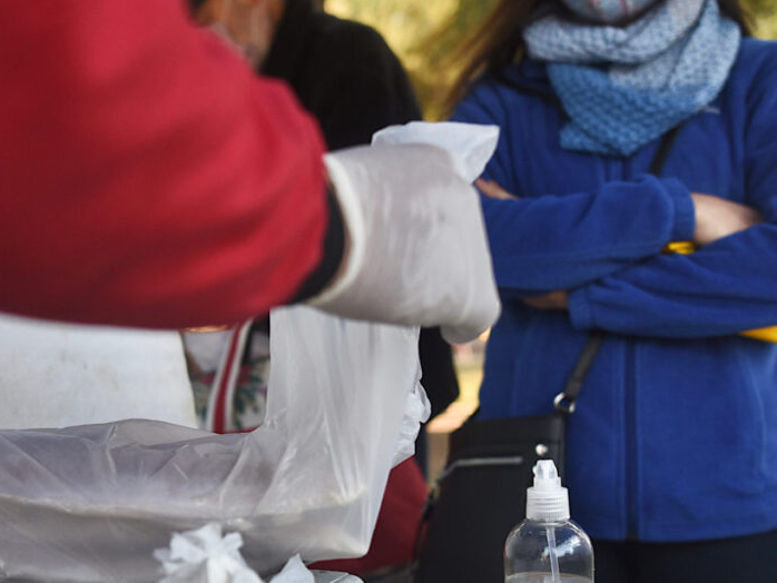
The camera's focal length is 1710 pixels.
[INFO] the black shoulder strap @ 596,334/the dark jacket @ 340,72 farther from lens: the dark jacket
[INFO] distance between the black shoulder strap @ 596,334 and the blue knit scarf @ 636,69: 0.31 metres
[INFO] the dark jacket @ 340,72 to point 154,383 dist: 0.80 metres
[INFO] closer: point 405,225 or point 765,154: point 405,225
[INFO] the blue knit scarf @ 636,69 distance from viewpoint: 1.90 metres
